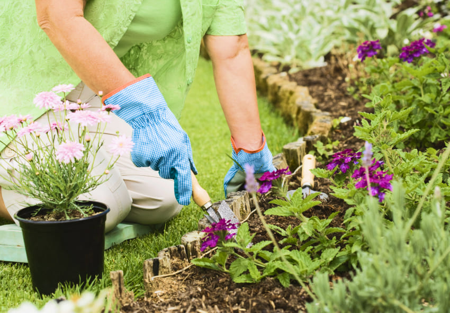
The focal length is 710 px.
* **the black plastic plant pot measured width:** 13.5 cm
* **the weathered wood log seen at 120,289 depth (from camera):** 114.0 cm
